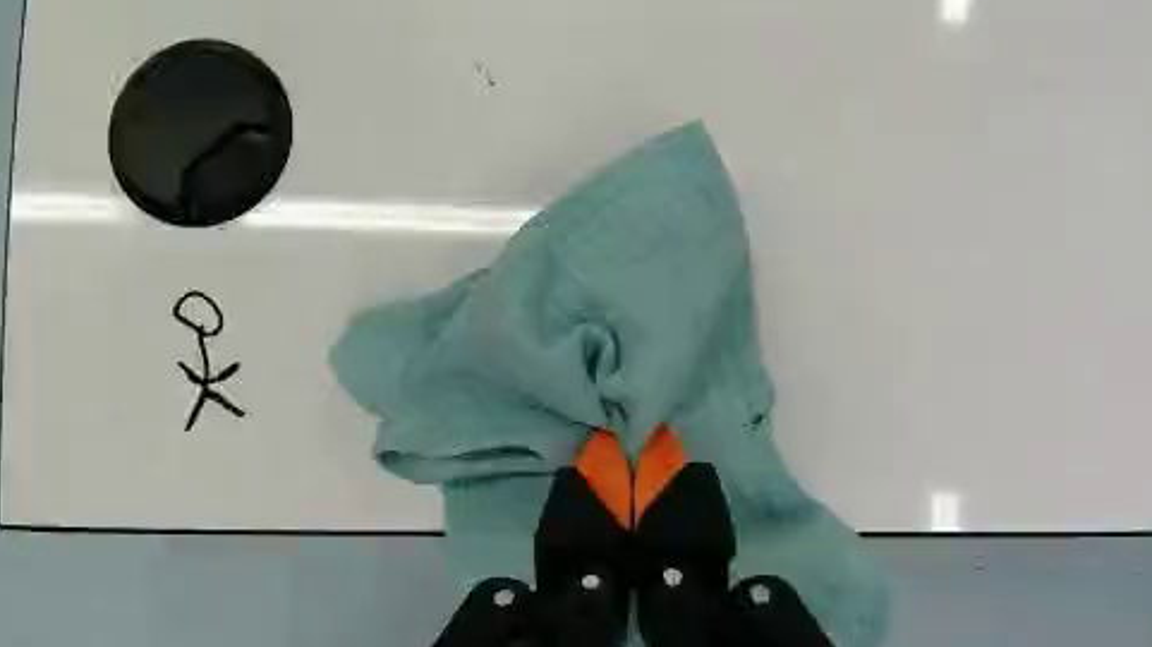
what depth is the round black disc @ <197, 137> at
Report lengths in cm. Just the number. 27.1
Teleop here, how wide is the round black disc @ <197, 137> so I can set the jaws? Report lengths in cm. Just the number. 9.0
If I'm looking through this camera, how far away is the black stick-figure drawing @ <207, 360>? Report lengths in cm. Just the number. 27.0
